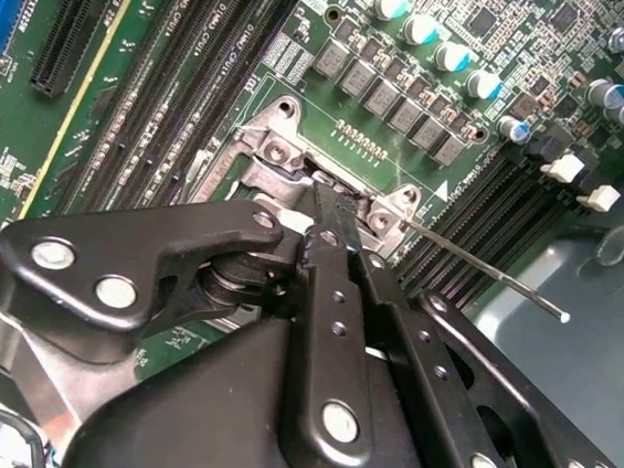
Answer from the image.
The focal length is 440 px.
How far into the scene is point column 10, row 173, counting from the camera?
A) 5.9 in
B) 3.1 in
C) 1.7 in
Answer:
A
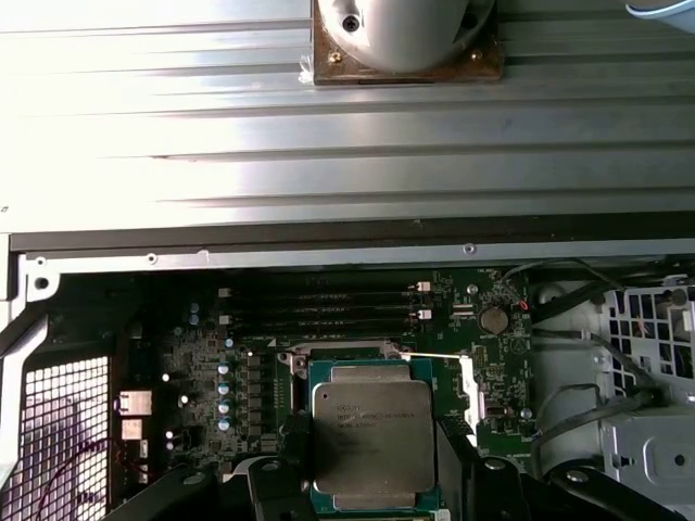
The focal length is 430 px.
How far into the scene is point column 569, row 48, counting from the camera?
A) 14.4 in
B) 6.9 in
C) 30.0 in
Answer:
A
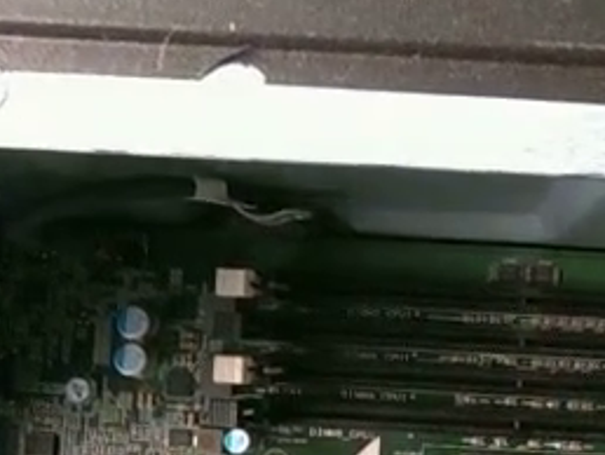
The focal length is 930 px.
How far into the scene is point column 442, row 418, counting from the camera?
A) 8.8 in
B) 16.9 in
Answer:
A
